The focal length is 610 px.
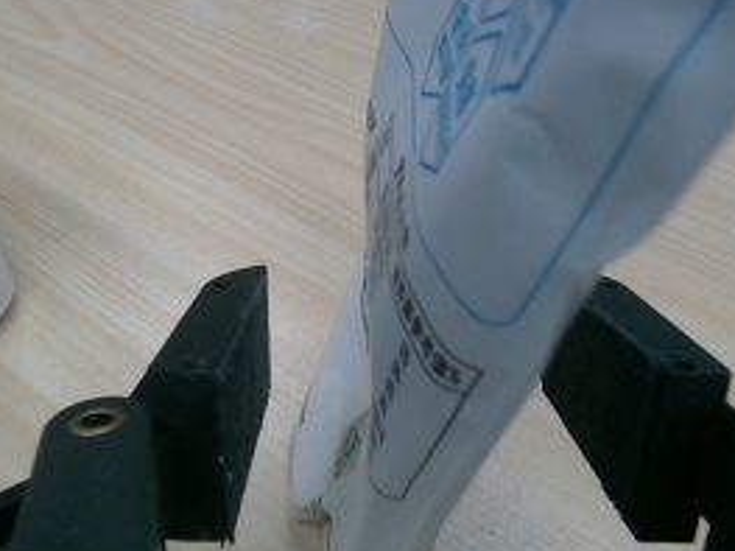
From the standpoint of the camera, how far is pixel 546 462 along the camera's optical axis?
0.559 feet

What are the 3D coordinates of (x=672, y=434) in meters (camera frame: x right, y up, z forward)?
(0.037, -0.019, 0.074)

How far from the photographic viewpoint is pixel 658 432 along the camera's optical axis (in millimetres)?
74

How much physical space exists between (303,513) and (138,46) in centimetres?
24.4

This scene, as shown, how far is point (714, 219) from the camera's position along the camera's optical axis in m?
0.258

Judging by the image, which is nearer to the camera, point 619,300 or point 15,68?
point 619,300

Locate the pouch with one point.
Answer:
(493,205)

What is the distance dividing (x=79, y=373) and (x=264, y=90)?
162mm

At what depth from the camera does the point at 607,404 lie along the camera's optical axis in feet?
0.277

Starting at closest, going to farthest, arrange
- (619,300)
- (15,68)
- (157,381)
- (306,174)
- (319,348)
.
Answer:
1. (157,381)
2. (619,300)
3. (319,348)
4. (306,174)
5. (15,68)

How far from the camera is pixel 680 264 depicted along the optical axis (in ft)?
0.773

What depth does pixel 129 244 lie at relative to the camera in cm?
20.6

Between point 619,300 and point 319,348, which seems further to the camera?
point 319,348

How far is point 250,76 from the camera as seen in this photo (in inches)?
11.33

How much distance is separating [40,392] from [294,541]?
0.266 ft

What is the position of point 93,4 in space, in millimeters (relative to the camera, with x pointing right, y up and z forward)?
(-145, 144, 318)

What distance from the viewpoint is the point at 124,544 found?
1.86 inches
